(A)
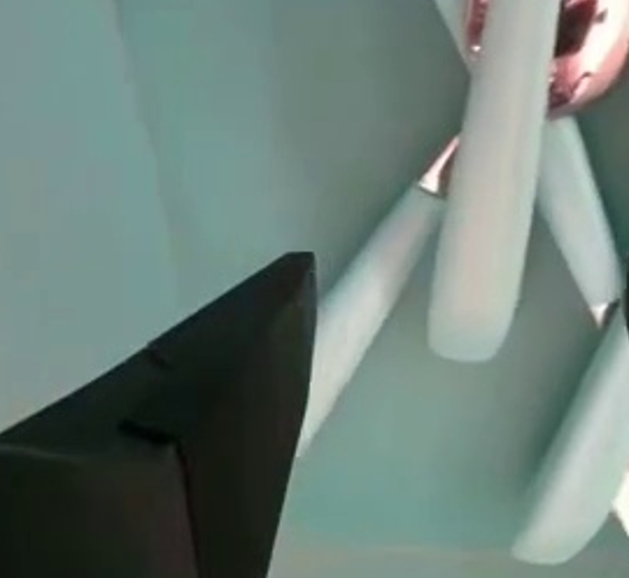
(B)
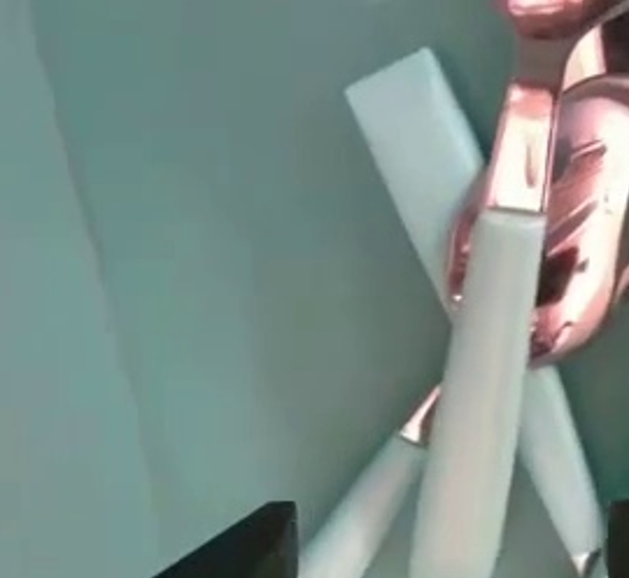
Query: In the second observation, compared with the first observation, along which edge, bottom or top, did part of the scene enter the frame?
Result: top
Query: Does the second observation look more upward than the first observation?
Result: yes
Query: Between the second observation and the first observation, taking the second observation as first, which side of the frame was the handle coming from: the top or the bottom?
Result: the bottom
